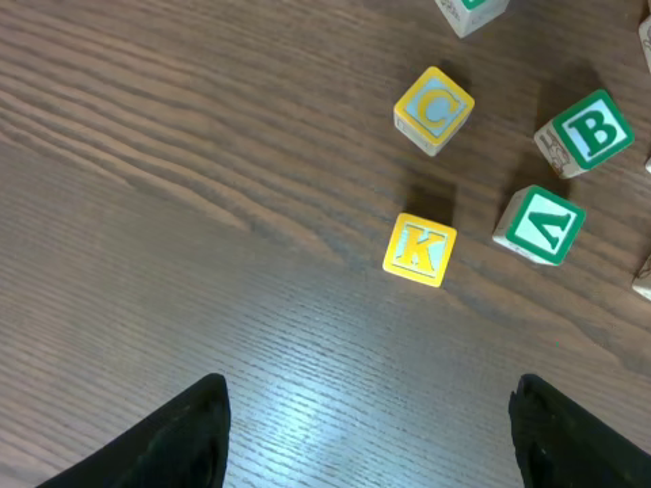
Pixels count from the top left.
Is the green-faced cube located at [587, 134] closer to the image's left edge than to its right edge?
A: yes
B: no
B
Turn the picture a full 360 degrees. Is the yellow cube located at [422, 237] now to the left or right of the green-faced cube located at [587, 134]?
A: right
B: left
B
If you slide a card upward over the picture from the bottom, which of the green-faced cube located at [587, 134] or the yellow cube located at [422, 237] disappears later?
A: the green-faced cube
B: the yellow cube
A
